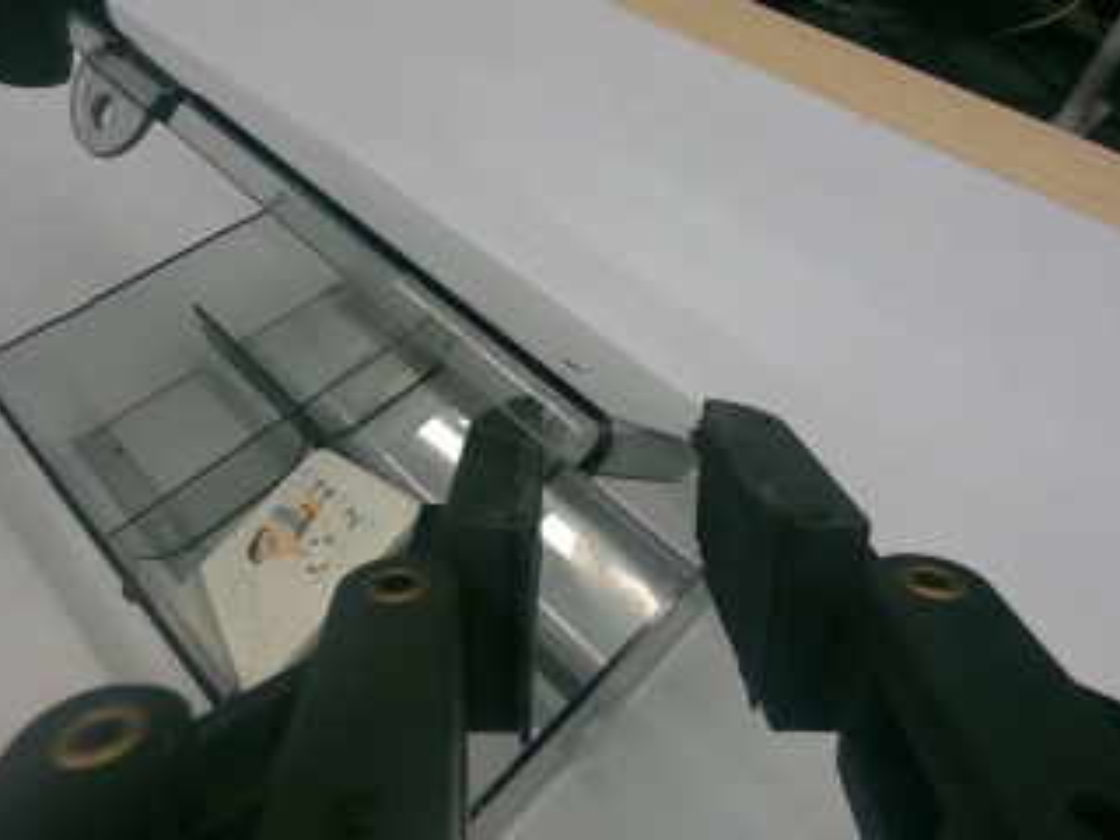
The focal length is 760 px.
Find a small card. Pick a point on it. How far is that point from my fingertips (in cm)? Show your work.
Where the fingertips would meet: at (615, 463), depth ≈ 11.2 cm
Small card: at (330, 519), depth ≈ 19.3 cm
Forward = object depth − fingertip depth = 19.3 − 11.2 = 8.1 cm
Right of the fingertips ≈ -6.6 cm
Down from the fingertips ≈ 1.9 cm
Total distance = √(forward² + right² + down²) = √(8.1² + (-6.6)² + 1.9²) = 10.6 cm
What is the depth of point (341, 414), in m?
0.254
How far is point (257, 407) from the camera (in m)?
0.255
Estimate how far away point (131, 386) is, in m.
0.255
